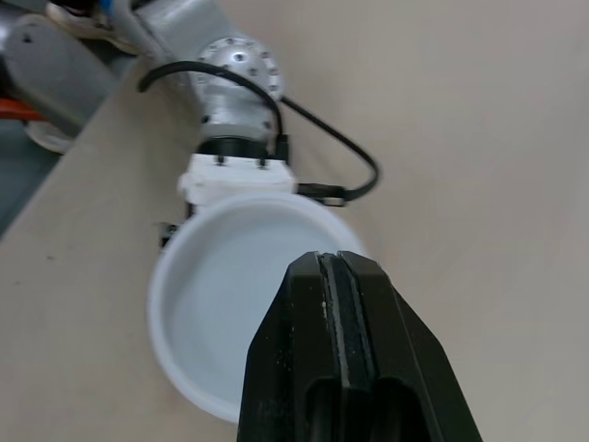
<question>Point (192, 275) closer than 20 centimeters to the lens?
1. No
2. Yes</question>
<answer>2. Yes</answer>
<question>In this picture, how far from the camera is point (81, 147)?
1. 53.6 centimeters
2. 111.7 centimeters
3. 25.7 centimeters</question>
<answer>3. 25.7 centimeters</answer>
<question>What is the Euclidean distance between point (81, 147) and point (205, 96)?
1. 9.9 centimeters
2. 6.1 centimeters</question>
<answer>1. 9.9 centimeters</answer>
